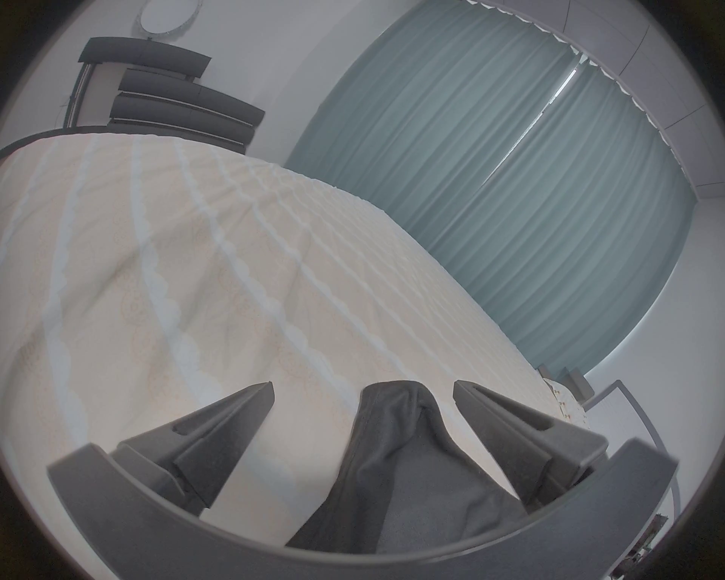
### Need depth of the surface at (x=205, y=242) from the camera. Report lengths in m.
It's about 0.147m away.

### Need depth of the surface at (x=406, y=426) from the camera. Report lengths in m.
It's about 0.116m away.

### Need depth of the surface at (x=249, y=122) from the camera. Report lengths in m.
It's about 1.191m away.

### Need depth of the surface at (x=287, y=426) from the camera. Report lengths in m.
It's about 0.097m away.

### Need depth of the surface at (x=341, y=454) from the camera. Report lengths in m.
It's about 0.100m away.

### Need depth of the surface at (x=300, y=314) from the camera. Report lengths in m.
It's about 0.168m away.

